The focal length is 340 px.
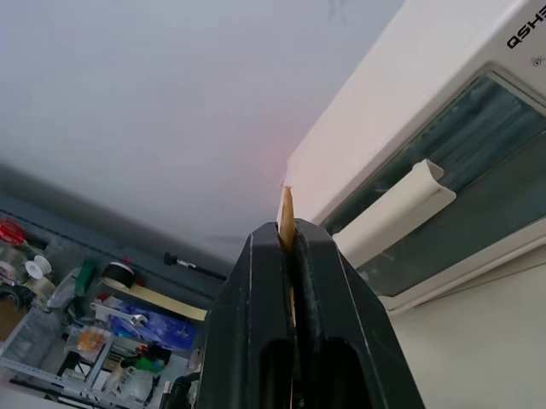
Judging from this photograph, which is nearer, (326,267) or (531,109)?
(326,267)

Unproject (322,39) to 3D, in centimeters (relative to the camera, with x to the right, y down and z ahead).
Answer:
(7.9, -23.8, 48.1)

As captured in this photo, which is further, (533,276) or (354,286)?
(533,276)

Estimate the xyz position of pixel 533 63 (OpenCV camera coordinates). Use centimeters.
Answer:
(14.5, -7.7, 18.1)

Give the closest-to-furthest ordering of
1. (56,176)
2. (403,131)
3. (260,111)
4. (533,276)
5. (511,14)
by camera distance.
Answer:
(511,14) → (403,131) → (533,276) → (260,111) → (56,176)

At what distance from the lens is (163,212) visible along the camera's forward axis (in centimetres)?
88.2

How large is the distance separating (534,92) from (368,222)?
13.2 centimetres

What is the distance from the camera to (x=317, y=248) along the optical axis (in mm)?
75

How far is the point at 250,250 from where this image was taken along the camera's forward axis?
0.077 m

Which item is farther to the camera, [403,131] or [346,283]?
[403,131]

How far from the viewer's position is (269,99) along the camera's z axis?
0.567 m

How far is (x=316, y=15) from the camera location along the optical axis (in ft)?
1.514

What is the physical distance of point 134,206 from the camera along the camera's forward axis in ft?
2.929

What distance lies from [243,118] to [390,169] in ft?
1.319

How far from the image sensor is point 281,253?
0.247ft

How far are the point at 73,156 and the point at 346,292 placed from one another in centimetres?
91.0

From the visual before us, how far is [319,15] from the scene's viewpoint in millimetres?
461

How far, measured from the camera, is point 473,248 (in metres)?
0.287

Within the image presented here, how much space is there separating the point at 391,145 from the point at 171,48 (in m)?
0.442

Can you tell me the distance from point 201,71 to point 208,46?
0.151ft

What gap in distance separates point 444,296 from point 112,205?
827mm

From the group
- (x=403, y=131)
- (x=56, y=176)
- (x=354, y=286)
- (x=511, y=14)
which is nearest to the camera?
(x=354, y=286)

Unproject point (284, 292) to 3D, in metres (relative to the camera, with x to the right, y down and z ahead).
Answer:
(0.003, 0.017, 0.065)
